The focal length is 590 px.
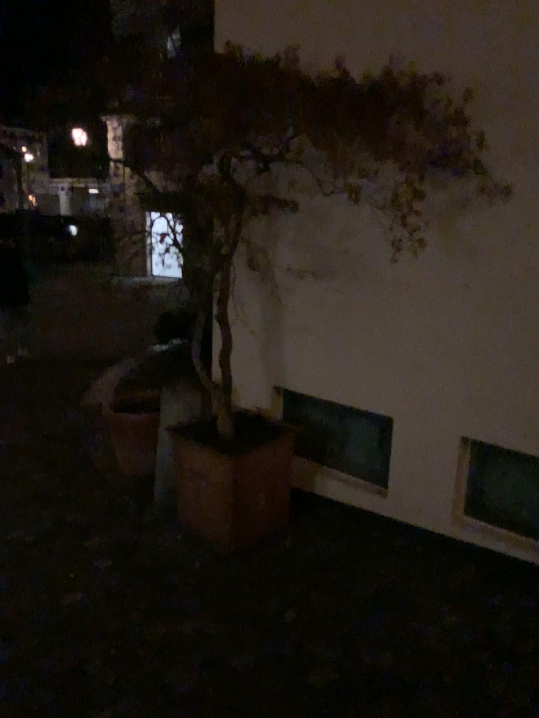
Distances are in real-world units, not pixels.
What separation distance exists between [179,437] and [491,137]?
191cm

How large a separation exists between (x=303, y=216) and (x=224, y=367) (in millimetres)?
928

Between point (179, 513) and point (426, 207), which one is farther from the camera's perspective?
point (179, 513)

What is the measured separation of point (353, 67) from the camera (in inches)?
107

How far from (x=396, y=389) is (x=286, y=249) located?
3.05 feet

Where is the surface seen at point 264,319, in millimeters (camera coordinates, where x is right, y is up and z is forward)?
(-25, 172, 3234)

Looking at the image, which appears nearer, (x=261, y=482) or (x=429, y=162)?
(x=429, y=162)

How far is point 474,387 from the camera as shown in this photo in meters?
2.57

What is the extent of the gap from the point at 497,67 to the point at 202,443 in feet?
6.65

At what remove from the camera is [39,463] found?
13.6 ft

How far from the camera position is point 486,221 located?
243 cm

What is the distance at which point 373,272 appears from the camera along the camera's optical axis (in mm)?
2830

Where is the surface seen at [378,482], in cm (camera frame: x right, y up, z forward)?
(57, -68, 304)

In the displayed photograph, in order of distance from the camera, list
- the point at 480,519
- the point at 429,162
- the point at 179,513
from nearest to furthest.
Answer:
the point at 429,162
the point at 480,519
the point at 179,513

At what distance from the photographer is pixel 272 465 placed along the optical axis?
2.89 metres

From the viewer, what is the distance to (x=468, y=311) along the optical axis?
8.32 ft

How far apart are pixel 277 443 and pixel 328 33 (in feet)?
6.39

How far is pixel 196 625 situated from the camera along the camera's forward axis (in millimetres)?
2307

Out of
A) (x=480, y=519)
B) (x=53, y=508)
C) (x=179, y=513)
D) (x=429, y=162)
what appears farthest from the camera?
(x=53, y=508)

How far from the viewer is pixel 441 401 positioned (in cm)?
269

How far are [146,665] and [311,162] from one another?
1820 millimetres

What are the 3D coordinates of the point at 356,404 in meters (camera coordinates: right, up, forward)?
(0.45, -0.27, 2.99)
